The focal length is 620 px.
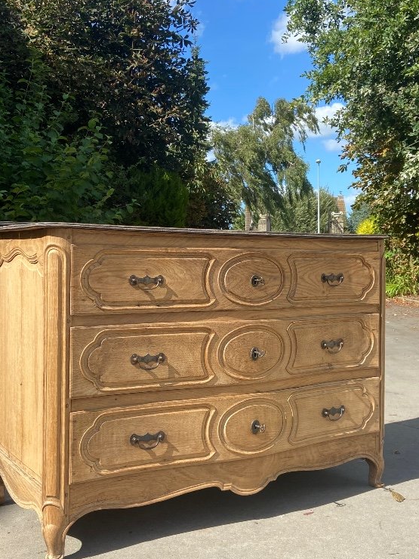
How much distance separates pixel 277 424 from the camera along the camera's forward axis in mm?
2977

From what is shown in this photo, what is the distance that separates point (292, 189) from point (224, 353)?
31.2m

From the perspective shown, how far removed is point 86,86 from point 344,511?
27.1ft

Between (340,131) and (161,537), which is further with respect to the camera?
(340,131)

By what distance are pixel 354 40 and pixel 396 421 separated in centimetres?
917

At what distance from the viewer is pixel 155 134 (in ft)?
34.9

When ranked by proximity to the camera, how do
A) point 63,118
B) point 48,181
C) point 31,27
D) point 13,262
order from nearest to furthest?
1. point 13,262
2. point 48,181
3. point 63,118
4. point 31,27

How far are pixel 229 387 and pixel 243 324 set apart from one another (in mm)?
298

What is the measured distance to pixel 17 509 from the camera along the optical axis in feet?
9.96

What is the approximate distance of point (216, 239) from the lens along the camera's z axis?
2.76 meters

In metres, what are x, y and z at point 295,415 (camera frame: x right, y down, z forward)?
(0.42, 0.67, 3.04)

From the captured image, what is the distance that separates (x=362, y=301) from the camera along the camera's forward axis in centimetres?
329

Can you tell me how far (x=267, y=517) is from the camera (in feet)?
9.84

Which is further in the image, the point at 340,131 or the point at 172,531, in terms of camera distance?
the point at 340,131

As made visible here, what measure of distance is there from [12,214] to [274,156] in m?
28.4

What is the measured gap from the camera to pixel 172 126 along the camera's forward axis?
36.0ft

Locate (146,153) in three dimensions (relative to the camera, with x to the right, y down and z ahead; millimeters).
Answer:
(-1123, -2250, 11105)

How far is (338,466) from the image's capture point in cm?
385

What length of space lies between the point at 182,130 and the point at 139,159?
37.7 inches

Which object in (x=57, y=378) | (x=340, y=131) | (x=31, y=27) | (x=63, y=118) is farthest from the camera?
(x=340, y=131)

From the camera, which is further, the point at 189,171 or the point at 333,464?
the point at 189,171

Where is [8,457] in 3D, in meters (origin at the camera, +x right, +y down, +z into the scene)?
(-0.94, 0.83, 2.88)

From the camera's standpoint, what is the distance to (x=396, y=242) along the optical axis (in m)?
15.9
